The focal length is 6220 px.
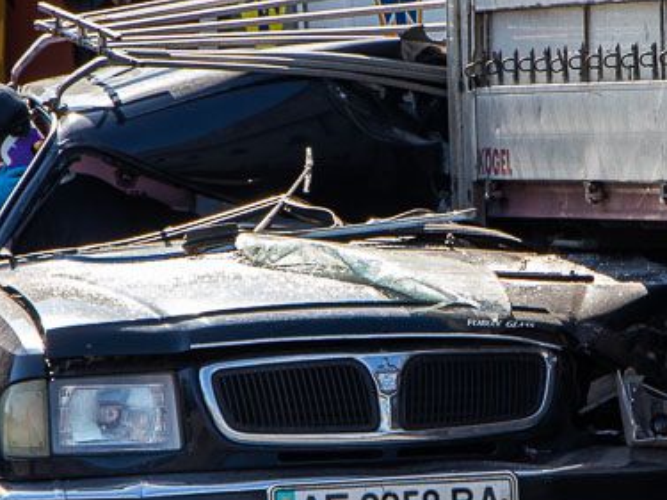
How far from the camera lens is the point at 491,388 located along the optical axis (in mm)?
13596

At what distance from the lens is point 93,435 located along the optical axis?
1321 centimetres

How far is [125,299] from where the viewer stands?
45.2 feet

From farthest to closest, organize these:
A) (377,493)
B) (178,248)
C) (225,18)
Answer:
(225,18) > (178,248) > (377,493)

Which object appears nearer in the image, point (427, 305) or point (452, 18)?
point (427, 305)

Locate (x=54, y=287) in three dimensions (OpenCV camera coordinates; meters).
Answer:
(-0.64, 0.09, 14.24)

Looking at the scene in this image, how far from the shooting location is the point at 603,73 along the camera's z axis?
14.9 m

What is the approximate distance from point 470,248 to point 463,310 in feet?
6.75

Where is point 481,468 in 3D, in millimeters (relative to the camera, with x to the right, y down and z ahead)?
(313, 464, 13200)

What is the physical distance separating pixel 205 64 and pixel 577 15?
2.07 meters

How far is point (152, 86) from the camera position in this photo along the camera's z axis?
1689cm

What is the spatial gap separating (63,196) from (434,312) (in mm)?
2872

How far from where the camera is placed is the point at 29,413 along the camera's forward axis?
1324cm

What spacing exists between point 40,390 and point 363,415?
0.71 m

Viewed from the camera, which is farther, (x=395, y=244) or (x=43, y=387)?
(x=395, y=244)

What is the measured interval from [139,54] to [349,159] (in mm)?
954

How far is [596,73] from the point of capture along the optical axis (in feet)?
49.1

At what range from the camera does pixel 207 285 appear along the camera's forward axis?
14049 millimetres

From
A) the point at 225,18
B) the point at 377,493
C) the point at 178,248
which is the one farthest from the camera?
the point at 225,18

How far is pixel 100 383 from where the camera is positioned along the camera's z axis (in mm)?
13193

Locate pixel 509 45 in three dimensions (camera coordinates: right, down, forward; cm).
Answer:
(46, -53, 1613)

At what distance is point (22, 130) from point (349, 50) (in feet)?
3.27

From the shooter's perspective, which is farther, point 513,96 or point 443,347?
point 513,96
